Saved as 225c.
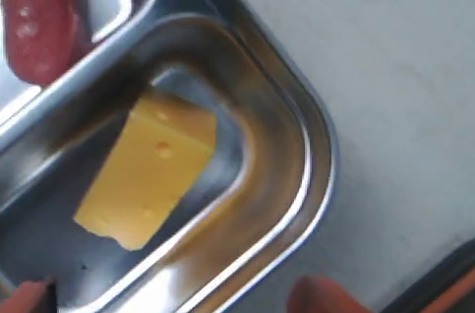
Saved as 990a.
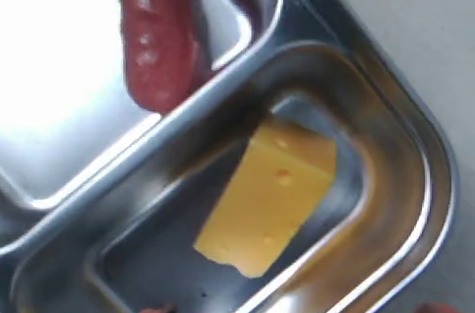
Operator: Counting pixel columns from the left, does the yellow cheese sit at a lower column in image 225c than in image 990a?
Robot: yes
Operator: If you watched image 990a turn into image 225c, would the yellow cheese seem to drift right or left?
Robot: left
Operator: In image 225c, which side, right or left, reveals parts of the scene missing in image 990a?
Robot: right
